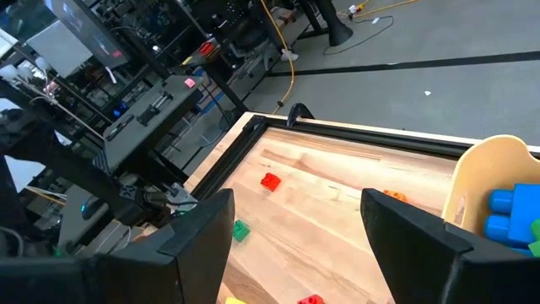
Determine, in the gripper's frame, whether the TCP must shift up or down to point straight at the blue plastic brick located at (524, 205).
down
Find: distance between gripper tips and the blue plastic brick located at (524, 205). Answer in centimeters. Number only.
27.9
